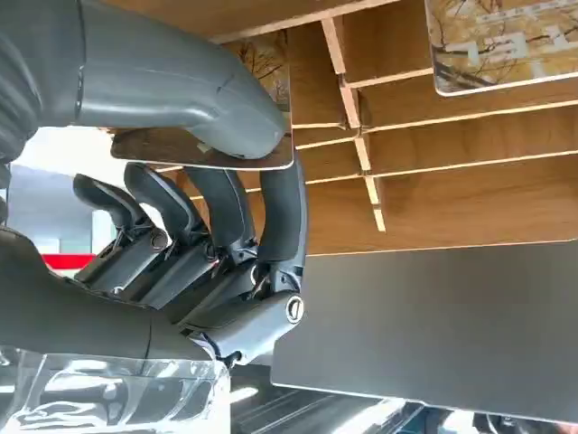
Determine whether the spot at pixel column 84, row 156 or the spot at pixel column 470, row 367 is closer to the camera.
the spot at pixel column 470, row 367
Which is nearer to the camera, would you say: the spot at pixel column 466, row 208 or the spot at pixel column 420, row 275?
the spot at pixel column 466, row 208
How far is the spot at pixel column 375, row 220 from where the picture was taken? Give it in centimeters.
23.9 cm
